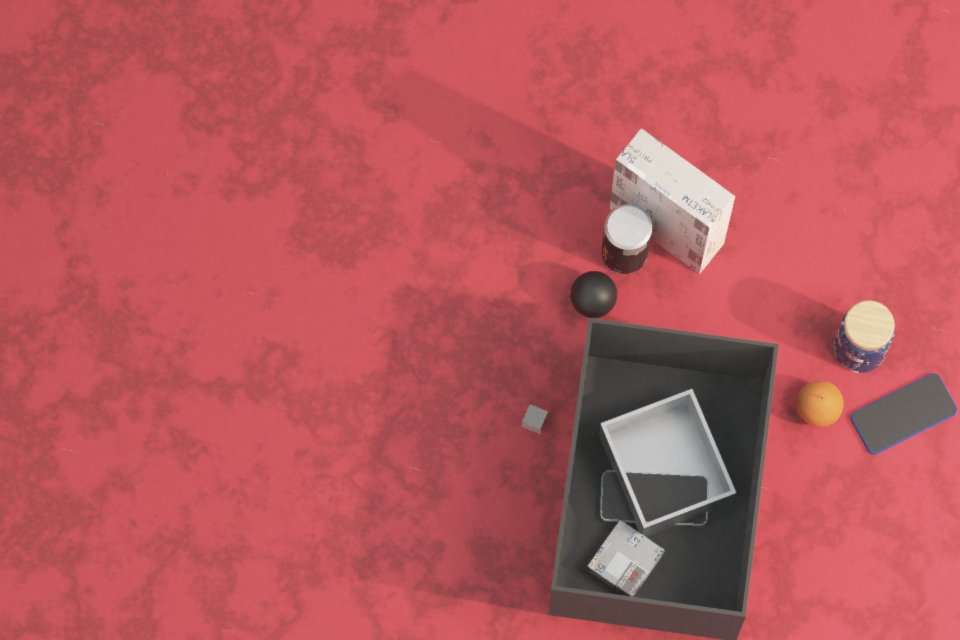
[INFO] straight-line distance the cube near (534, 419) to the phone near (904, 413) (cm): 52
[INFO] sensor-to-cube near (534, 419) distance (cm): 461
[INFO] true distance the jar near (864, 336) to the can near (626, 239) (cm): 35
[INFO] the phone near (904, 413) depth (cm): 463
